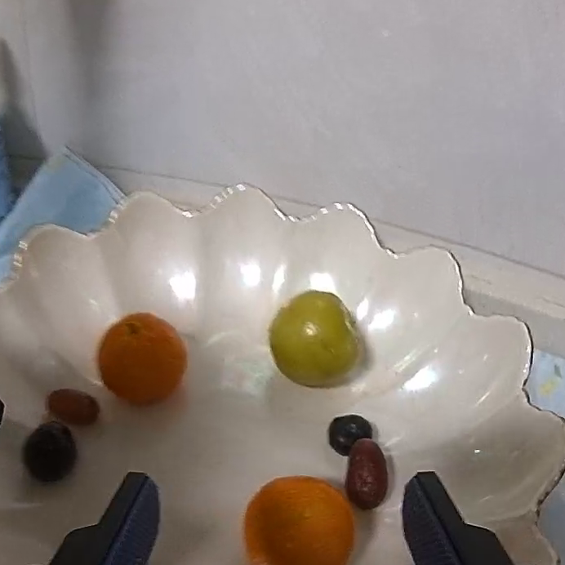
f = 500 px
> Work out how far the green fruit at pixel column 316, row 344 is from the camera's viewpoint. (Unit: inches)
Close to 9.6 in.
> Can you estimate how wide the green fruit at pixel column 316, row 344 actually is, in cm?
4.4 cm, roughly.
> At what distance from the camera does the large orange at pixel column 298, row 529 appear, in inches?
I'd say 6.9 in.
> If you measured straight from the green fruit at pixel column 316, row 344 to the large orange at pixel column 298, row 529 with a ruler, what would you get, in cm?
My estimate is 9.6 cm.
